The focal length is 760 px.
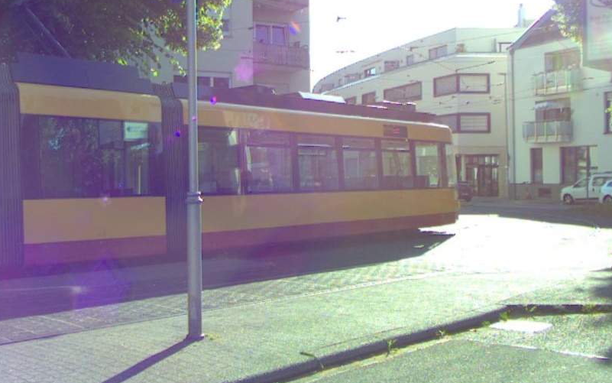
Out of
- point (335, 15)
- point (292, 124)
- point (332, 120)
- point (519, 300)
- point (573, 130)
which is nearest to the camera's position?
point (519, 300)

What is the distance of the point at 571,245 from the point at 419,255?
4.53 metres

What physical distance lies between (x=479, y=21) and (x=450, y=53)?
4.74 m

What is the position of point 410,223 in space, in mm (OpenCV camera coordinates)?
(2524, 761, 20331)

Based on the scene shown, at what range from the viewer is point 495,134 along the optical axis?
6380cm

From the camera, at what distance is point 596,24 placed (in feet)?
41.8

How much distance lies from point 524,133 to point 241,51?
1139 inches

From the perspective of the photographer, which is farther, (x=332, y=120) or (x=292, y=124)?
(x=332, y=120)

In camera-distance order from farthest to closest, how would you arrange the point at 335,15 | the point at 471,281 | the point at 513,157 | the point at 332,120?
the point at 513,157
the point at 335,15
the point at 332,120
the point at 471,281

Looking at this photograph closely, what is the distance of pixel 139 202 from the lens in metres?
12.5

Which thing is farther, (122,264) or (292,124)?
(292,124)

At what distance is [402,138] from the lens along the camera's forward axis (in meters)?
24.1

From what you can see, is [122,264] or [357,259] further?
[357,259]

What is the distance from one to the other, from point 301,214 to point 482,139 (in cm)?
4915

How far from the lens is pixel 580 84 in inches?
2064

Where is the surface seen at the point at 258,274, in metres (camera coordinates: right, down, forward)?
(-0.76, 1.25, 12.04)

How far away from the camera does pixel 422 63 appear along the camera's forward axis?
67.5 metres

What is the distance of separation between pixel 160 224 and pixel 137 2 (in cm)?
771

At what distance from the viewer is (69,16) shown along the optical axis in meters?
16.2

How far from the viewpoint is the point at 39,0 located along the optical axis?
15143 mm

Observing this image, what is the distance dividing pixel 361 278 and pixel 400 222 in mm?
8253

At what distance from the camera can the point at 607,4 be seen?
41.5 feet

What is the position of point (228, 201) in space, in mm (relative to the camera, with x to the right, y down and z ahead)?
(-1484, 185, 14424)
